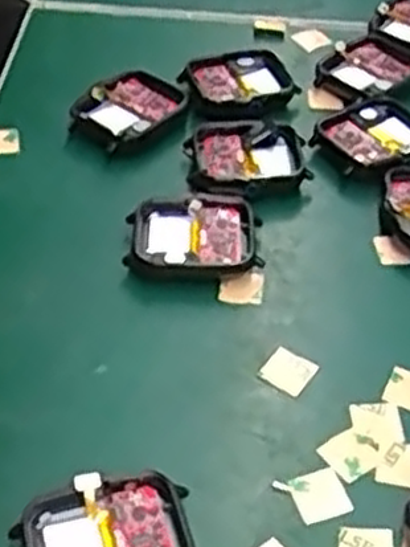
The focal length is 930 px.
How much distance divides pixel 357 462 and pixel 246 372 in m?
0.049

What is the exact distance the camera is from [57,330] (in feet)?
1.037

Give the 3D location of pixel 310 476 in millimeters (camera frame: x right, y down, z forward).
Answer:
(31, 60, 273)

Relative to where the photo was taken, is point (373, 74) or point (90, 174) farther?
point (373, 74)

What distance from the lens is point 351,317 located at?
0.319 m

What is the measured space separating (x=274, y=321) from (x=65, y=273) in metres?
0.078

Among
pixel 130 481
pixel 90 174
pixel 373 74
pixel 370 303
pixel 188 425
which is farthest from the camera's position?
pixel 373 74

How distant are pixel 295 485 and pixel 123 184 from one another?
0.150 m

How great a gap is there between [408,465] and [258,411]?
4.9 cm

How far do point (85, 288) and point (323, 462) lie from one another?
0.355 feet

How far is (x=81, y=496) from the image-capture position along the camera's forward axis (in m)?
0.257

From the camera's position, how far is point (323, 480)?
10.73 inches

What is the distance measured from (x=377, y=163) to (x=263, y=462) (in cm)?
14.4

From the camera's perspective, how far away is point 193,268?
12.79 inches

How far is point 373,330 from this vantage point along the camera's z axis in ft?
1.030

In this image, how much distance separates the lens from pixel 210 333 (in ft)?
1.034

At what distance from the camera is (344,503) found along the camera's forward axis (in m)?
0.266

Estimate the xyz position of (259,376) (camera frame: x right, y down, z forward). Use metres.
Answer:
(0.018, 0.034, 0.301)

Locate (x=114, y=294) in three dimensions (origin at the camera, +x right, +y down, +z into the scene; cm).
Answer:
(-3.2, 0.8, 32.8)

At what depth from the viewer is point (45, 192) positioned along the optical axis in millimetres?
367

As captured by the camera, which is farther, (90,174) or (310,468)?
(90,174)

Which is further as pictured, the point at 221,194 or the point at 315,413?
the point at 221,194

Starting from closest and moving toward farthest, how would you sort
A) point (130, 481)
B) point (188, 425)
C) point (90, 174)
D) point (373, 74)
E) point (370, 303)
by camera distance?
point (130, 481) < point (188, 425) < point (370, 303) < point (90, 174) < point (373, 74)
